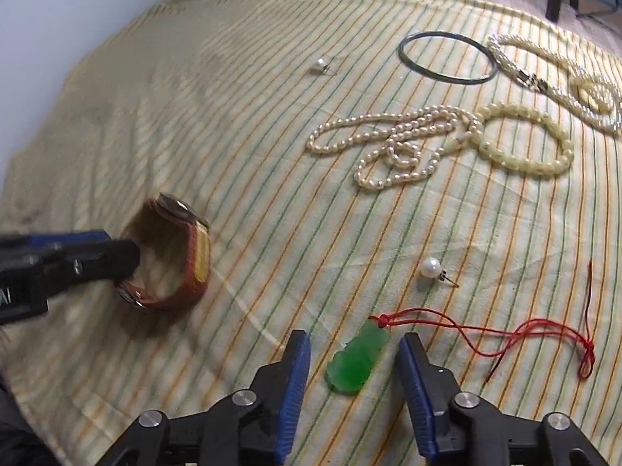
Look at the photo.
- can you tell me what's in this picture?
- a robot gripper is reaching over a striped cloth with jewelry laid out on it, including pearl strands, bracelets, pearl earrings and a green pendant on a red cord.
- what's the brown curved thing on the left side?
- a bracelet or watch-like band
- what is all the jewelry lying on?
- a striped cloth
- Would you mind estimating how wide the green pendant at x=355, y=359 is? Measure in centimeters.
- about 1.5 cm
